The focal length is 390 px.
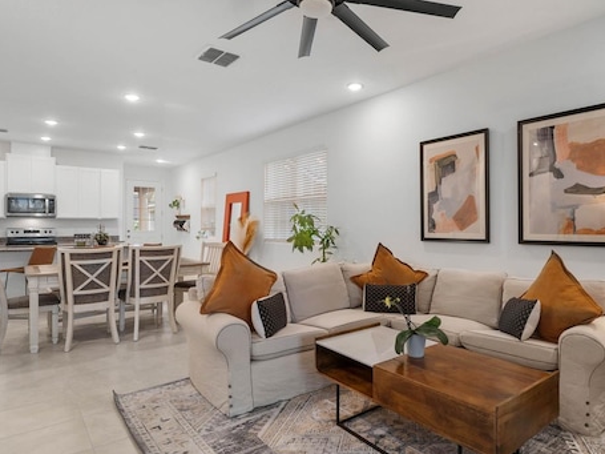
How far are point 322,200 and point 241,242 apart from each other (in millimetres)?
2025

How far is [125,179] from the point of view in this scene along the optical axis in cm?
956

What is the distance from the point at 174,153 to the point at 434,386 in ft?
24.7

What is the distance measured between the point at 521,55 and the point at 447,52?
0.63m

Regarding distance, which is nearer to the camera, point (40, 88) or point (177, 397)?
point (177, 397)

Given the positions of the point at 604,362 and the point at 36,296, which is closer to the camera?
the point at 604,362

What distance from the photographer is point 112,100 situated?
493 centimetres

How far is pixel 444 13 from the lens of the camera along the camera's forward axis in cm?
204

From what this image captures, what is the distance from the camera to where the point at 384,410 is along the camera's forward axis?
8.75 feet

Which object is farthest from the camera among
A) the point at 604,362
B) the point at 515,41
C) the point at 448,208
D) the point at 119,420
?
the point at 448,208

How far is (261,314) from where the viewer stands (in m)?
2.87

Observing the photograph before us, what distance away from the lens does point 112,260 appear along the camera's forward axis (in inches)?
171

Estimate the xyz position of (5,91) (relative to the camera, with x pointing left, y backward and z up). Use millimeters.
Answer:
(3301, -4646, 1518)

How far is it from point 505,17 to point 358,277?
2.51m

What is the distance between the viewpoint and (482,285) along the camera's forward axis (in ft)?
10.7

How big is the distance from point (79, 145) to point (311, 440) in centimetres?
740

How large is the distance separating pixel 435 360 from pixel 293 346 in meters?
1.05

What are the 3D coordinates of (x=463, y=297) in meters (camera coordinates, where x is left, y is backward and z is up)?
(-1.41, -3.35, -0.62)

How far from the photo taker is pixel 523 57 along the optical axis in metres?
3.29

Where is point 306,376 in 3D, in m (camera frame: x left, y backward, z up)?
(-0.04, -2.95, -1.12)

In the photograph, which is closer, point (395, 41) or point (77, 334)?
point (395, 41)

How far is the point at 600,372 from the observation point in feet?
7.39

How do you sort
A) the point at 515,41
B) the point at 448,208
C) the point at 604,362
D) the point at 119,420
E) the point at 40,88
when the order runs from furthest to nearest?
the point at 40,88, the point at 448,208, the point at 515,41, the point at 119,420, the point at 604,362
